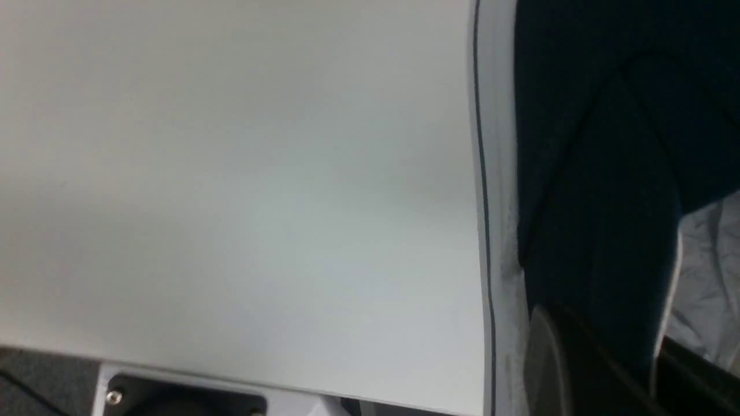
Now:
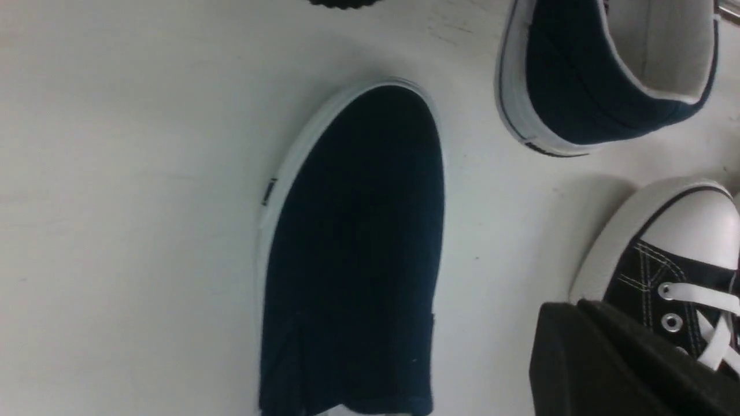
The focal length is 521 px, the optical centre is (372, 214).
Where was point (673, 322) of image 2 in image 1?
out of view
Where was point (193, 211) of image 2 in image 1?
out of view
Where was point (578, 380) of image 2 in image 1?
on the gripper
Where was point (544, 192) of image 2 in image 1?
out of view
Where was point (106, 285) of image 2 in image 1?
out of view
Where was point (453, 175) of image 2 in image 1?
out of view
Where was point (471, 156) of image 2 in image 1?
out of view
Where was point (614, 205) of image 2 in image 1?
out of view
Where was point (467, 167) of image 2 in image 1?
out of view
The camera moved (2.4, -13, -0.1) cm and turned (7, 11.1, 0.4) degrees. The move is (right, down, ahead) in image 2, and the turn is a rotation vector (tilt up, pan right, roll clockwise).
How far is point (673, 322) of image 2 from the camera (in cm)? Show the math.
Match in image 1: out of view, so can't triangulate
Estimated depth: about 29.2 cm
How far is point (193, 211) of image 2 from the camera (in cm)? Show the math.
Match in image 1: out of view, so can't triangulate
Estimated depth: about 27.6 cm
